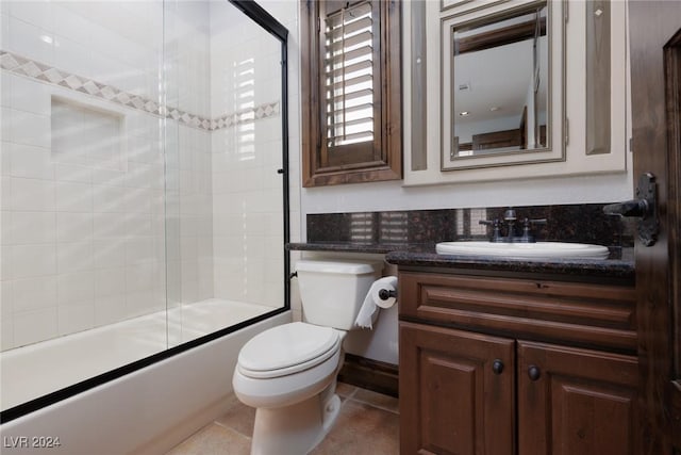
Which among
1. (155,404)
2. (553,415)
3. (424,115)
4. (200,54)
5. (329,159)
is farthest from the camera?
(200,54)

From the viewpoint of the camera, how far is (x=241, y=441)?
51.4 inches

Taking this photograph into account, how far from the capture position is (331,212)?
1.78 metres

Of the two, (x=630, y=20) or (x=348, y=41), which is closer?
(x=630, y=20)

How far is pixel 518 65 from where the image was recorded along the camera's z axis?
1.31 m

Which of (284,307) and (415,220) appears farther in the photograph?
(284,307)

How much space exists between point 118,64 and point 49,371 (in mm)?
1753

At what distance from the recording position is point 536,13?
127 centimetres

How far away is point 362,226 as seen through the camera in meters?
1.67

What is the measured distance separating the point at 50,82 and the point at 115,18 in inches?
23.5

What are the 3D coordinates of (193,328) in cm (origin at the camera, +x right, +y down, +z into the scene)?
(-86, 59, 175)

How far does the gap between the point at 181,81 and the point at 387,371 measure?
2.30 m

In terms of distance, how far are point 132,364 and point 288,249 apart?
916 mm

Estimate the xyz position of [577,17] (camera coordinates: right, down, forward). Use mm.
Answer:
(941, -833, 1193)

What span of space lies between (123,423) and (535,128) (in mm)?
1981

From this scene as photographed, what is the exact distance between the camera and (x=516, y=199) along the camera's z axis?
1.32 meters

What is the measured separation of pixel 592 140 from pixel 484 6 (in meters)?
0.75

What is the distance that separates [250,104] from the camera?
216 cm

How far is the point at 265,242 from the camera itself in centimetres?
210

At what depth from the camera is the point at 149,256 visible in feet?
6.60

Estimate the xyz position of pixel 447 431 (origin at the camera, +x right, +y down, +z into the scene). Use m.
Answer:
(0.33, 0.62, 0.92)

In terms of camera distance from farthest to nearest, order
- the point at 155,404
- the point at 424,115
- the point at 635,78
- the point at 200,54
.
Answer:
the point at 200,54, the point at 424,115, the point at 155,404, the point at 635,78

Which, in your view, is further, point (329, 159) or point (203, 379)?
point (329, 159)
